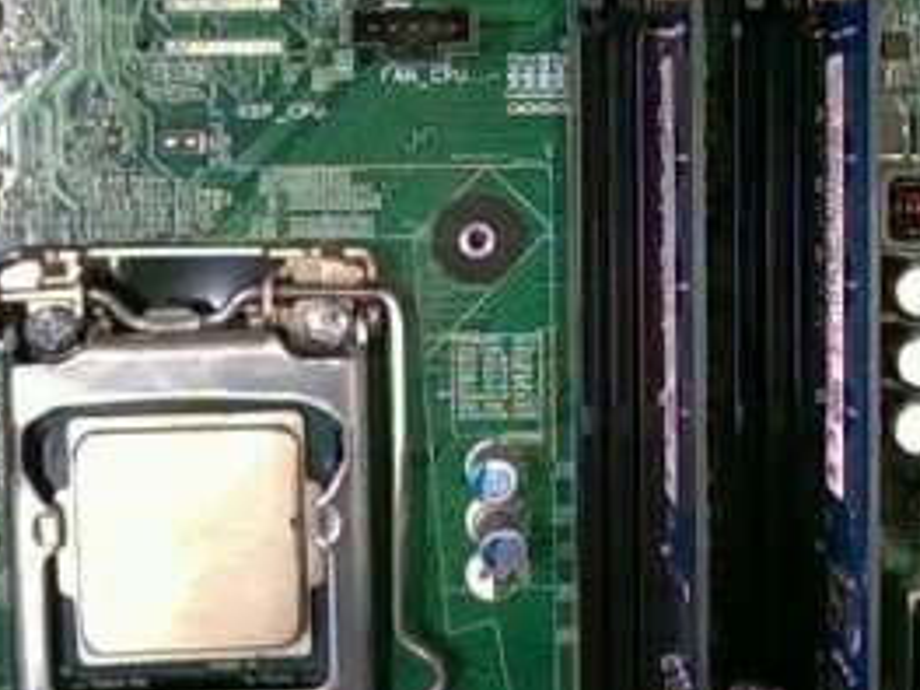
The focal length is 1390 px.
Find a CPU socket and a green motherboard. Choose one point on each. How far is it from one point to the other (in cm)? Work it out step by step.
CPU socket: pixel (190, 544), depth ≈ 18.0 cm
Green motherboard: pixel (239, 40), depth ≈ 18.4 cm
Difference in the image plane ≈ 6.6 cm
Depth difference = 18.4 - 18.0 = 0.4 cm
Total distance = √(difference in the image plane² + depth difference²) = √(6.6² + 0.4²) = 6.6 cm
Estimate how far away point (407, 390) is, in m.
0.19
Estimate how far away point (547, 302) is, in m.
0.19
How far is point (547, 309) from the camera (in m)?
0.19
